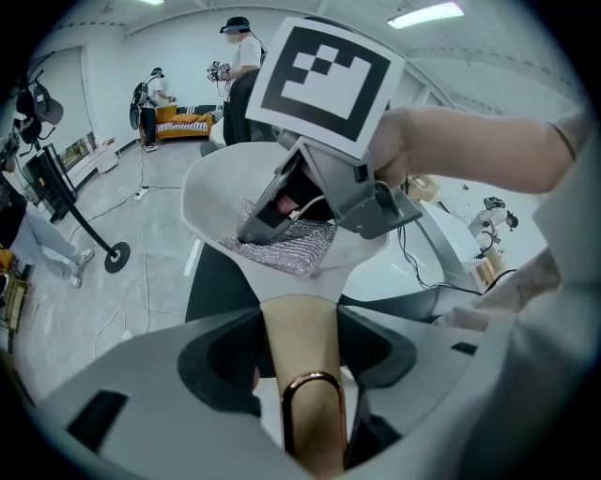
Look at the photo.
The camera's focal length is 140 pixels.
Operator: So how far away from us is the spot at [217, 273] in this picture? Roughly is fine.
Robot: It's about 190 millimeters away.
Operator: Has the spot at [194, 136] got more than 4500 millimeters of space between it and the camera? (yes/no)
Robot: No.
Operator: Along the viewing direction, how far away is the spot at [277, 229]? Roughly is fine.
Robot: Maybe 129 millimeters.
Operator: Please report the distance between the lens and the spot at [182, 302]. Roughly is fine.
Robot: About 751 millimeters from the camera.
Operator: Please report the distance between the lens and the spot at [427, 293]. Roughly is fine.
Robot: Depth: 247 millimeters.
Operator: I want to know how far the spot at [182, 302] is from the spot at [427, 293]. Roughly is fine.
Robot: It comes to 1237 millimeters.
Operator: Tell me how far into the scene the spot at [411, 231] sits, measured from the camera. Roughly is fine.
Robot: About 410 millimeters from the camera.
